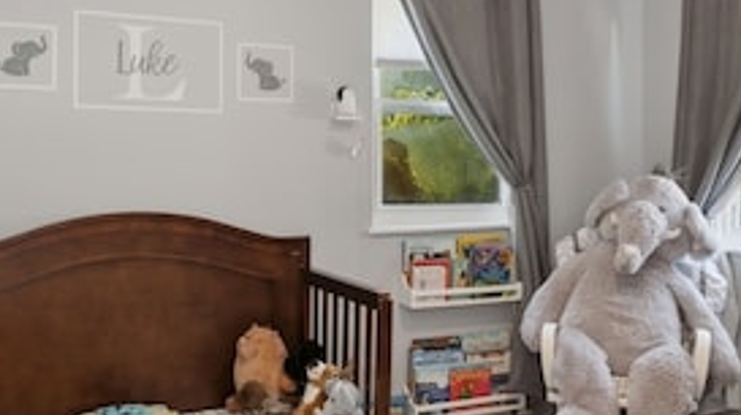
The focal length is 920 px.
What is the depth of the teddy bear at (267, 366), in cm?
337.5
